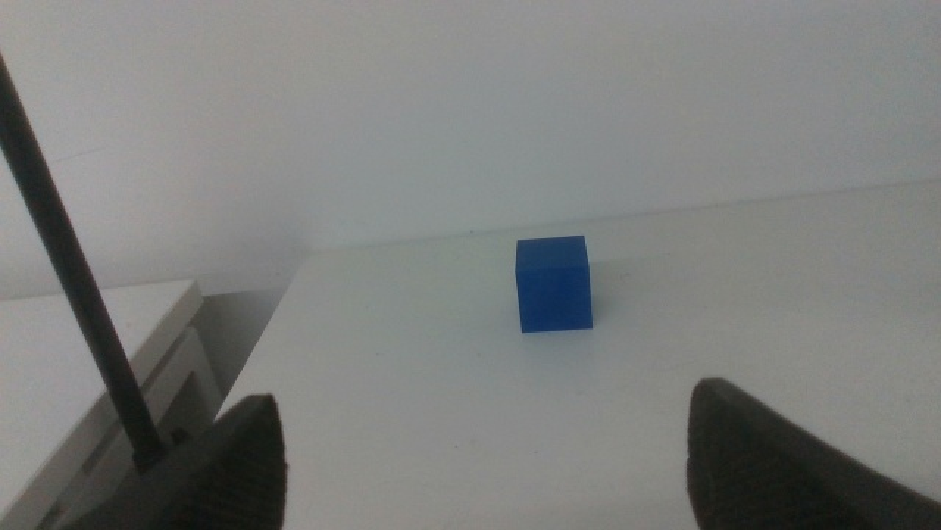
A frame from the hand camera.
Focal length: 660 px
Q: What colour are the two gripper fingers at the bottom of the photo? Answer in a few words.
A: Black or dark grey
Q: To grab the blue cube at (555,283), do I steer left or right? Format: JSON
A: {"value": "right"}
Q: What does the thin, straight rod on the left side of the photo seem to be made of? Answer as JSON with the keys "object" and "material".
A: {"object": "rod", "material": "metal or plastic"}
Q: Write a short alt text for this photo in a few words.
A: Cube on a white table between gripper fingers
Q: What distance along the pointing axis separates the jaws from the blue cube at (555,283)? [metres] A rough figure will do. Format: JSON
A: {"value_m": 0.32}
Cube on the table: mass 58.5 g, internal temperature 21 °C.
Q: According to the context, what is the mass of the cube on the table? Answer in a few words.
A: 58.5 g
